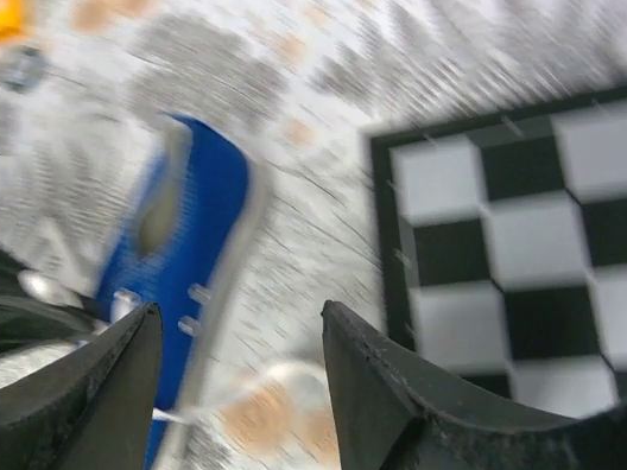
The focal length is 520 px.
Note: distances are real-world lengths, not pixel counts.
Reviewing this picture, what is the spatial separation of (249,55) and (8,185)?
21.0cm

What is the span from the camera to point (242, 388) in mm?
280

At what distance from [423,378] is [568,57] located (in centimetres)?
24.0

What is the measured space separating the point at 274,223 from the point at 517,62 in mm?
152

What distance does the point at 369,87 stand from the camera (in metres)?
0.302

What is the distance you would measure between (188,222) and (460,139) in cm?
13.7

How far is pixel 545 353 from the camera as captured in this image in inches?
8.92

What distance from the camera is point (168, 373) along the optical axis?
0.815 feet

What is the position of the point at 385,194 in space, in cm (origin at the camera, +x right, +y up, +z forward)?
(3.4, 2.0, 26.3)

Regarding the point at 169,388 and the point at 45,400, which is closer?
the point at 45,400

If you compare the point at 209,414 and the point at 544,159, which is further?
the point at 209,414

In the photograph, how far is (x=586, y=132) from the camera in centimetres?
24.4

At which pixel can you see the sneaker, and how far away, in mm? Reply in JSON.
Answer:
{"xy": [192, 214], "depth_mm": 246}

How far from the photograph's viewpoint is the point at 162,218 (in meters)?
0.252

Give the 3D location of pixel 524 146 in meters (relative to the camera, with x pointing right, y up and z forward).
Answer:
(0.095, 0.040, 0.250)

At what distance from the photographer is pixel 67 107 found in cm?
36.8

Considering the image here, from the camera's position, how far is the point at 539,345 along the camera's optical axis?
0.748ft
